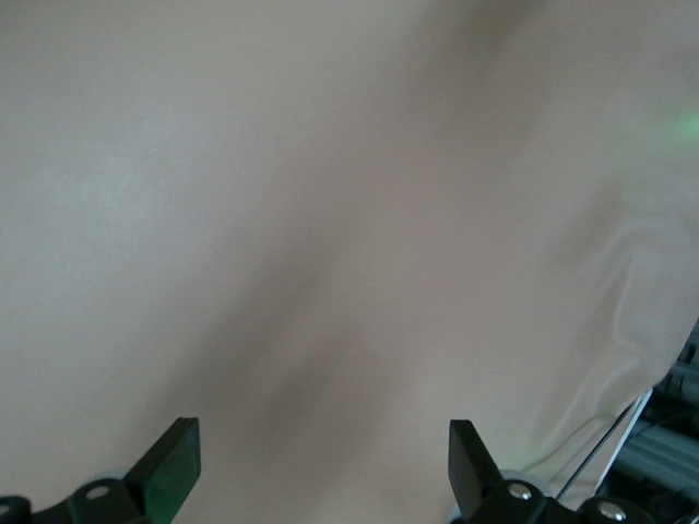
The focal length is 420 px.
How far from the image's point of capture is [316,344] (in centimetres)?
52.7

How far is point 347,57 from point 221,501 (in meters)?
0.553

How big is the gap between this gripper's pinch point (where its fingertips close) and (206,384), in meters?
0.355

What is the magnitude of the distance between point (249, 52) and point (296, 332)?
0.326 m

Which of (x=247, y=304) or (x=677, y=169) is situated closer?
(x=247, y=304)

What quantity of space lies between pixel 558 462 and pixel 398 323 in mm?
420

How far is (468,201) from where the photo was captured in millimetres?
606

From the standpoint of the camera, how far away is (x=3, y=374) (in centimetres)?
39.9

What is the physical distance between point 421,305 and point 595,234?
366 mm

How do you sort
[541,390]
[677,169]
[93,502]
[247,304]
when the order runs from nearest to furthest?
1. [93,502]
2. [247,304]
3. [541,390]
4. [677,169]

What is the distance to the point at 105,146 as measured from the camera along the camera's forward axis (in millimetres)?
421

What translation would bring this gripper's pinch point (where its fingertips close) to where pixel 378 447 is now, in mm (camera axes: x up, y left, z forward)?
(-183, -45, 409)

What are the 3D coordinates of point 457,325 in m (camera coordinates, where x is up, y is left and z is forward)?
(-0.086, -0.151, 0.614)

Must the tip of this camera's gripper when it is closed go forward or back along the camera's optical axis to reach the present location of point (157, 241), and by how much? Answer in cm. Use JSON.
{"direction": "forward", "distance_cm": 28.2}

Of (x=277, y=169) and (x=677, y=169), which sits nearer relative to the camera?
(x=277, y=169)

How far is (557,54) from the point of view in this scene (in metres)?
0.658

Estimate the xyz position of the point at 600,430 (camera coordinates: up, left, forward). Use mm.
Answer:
(-298, -449, 762)

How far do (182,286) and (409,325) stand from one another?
29.4 centimetres

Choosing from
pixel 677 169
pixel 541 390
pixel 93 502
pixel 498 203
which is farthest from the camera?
pixel 677 169

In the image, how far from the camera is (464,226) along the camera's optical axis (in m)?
0.607

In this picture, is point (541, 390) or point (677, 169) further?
point (677, 169)

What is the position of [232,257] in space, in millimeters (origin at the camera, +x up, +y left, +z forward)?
(11, 136, 478)

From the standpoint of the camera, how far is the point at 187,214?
456 mm

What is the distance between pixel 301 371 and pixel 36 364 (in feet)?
0.894

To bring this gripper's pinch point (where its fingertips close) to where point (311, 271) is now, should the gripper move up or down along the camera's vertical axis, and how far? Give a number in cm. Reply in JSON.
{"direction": "up", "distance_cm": 5.7}

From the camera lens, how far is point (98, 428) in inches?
17.11

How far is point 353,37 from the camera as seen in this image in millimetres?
519
